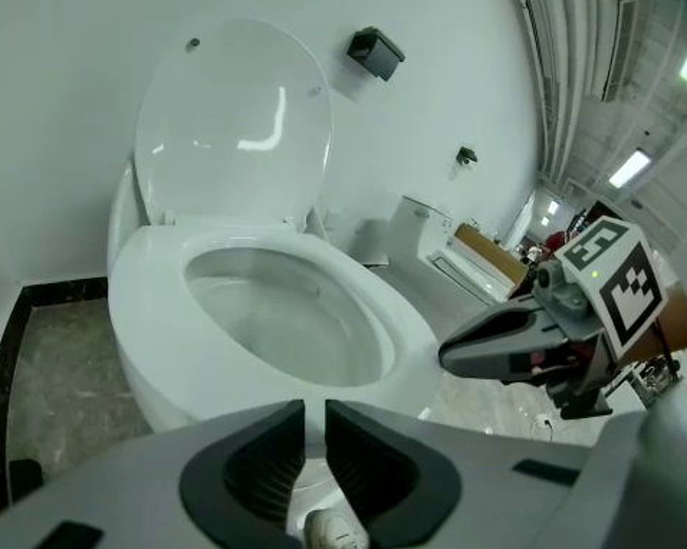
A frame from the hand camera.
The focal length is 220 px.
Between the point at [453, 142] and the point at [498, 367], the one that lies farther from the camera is the point at [453, 142].
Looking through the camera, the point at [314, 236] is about 45.2 centimetres away.
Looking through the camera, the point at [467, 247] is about 171.4 centimetres away.
